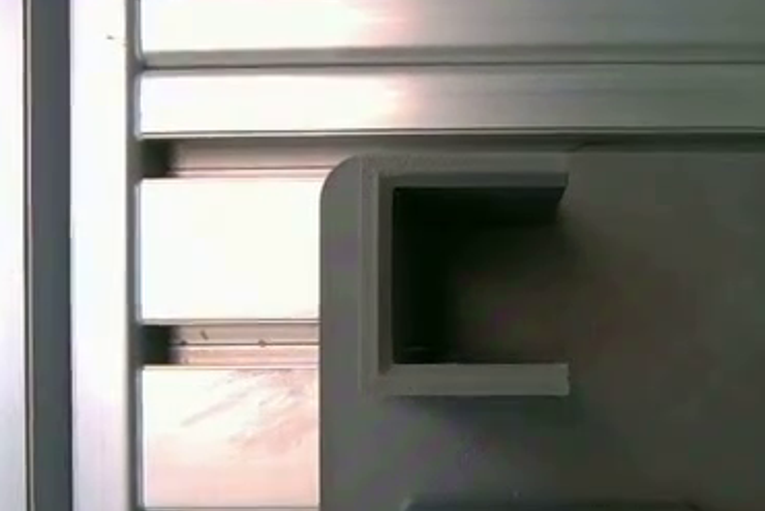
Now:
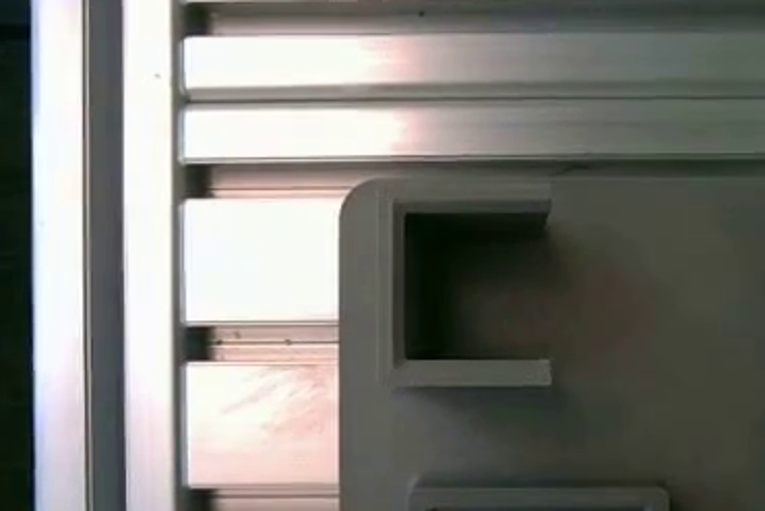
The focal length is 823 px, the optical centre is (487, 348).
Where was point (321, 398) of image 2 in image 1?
[298, 407]
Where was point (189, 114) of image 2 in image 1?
[146, 82]
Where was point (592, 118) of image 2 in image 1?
[610, 86]
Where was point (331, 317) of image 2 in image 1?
[311, 315]
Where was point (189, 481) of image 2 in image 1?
[145, 502]
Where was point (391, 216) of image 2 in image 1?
[378, 195]
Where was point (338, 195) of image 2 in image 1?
[319, 175]
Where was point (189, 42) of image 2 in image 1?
out of view
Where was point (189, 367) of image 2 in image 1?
[145, 371]
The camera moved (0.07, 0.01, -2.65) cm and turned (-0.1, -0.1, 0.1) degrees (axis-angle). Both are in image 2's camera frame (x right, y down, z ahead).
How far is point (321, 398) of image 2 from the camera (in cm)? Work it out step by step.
In image 1: (298, 407)
Lens distortion: small
Corrected for the turn = (298, 407) rotated by (0.1, 0.1, -0.1) degrees = (300, 406)
Disparity in x = 300 - 321 = -21 px
Pixels from centre = 300 - 487 = -187 px
Depth = (focal length * move right - pixels from centre * move ahead) / disparity = (823 * 0.07 - (-187) * (-2.65)) / (-21) = (57.61 - 495.55) / (-21) = -437.94 / (-21) = 20.9 cm
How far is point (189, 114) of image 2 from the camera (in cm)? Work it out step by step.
In image 1: (146, 82)
Lens distortion: small
Corrected for the turn = (146, 82) rotated by (0.1, 0.1, -0.1) degrees = (147, 81)
Disparity in x = 147 - 189 = -42 px
Pixels from centre = 147 - 487 = -340 px
Depth = (focal length * move right - pixels from centre * move ahead) / disparity = (823 * 0.07 - (-340) * (-2.65)) / (-42) = (57.61 - 901) / (-42) = -843.39 / (-42) = 20.1 cm
